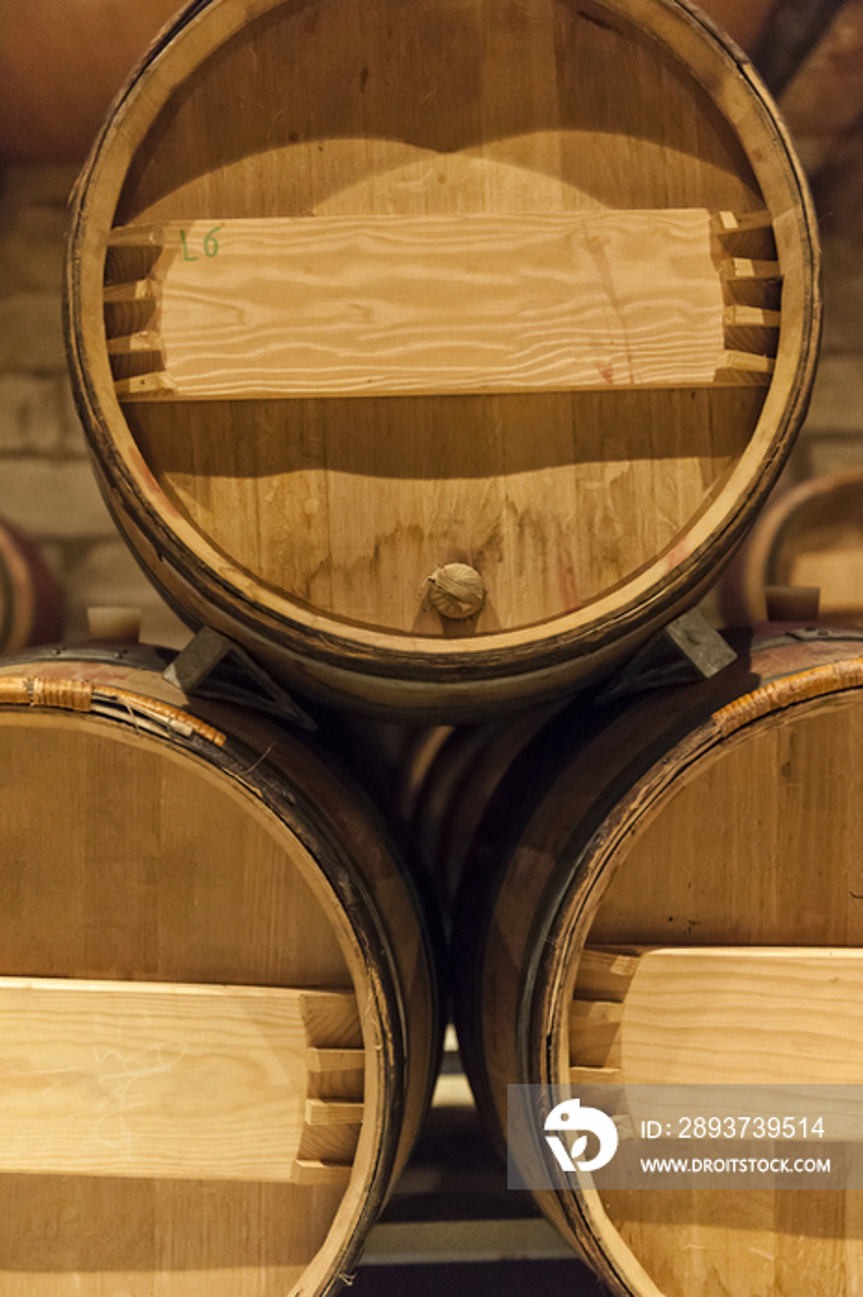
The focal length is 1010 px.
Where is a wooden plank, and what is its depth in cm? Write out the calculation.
Location: (428, 302)
Edges: (106, 297), (773, 275)
Apparent size = √((773 - 106)² + (297 - 275)²) = 667 px
True size ≈ 51.0 cm
Distance = focal length · true size / apparent size = 1010 · 51.0 / 667 = 77.2 cm
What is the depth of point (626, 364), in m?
0.770
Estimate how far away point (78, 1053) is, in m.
0.816
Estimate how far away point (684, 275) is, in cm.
77.5
